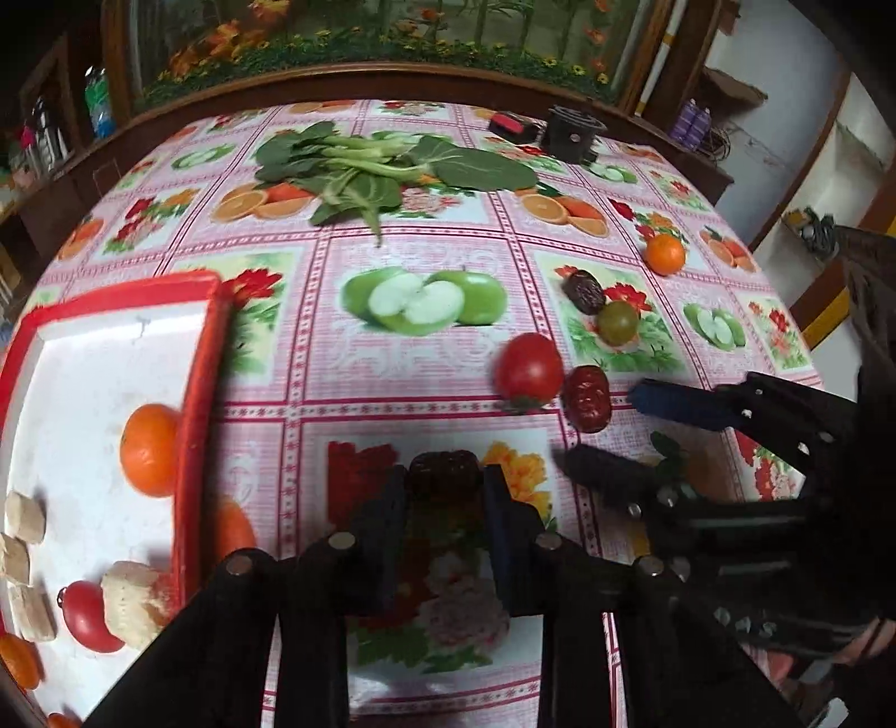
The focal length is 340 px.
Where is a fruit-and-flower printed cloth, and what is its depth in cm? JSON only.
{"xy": [331, 397], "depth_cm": 14.1}
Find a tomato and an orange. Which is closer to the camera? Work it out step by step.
Tomato: pixel (530, 365), depth ≈ 13.1 cm
Orange: pixel (664, 253), depth ≈ 21.4 cm
Depths: 13.1 < 21.4
Closer to the camera: tomato
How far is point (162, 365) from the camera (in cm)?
13.1
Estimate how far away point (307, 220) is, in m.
0.198
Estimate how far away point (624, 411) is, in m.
0.159
